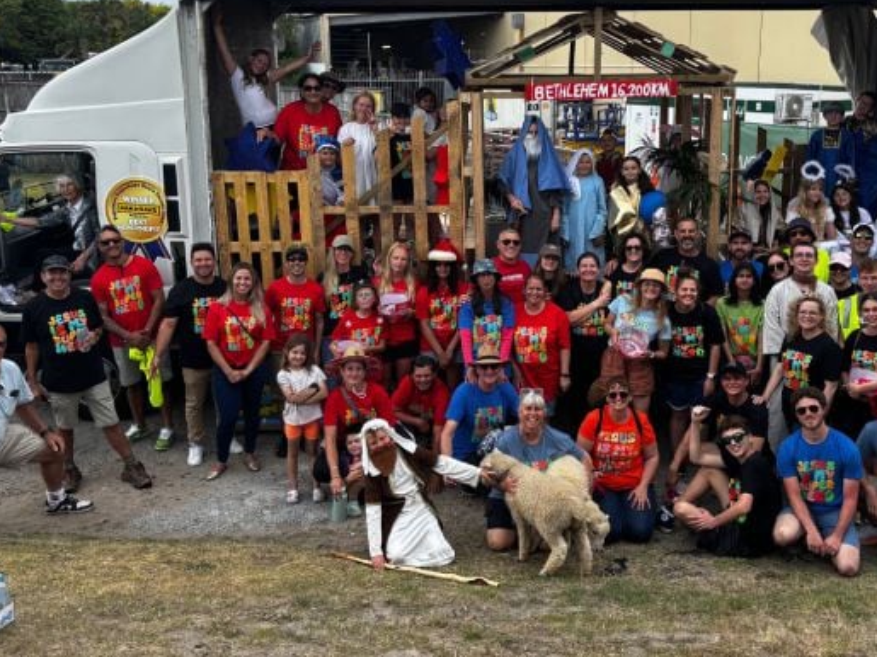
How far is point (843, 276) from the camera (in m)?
5.96
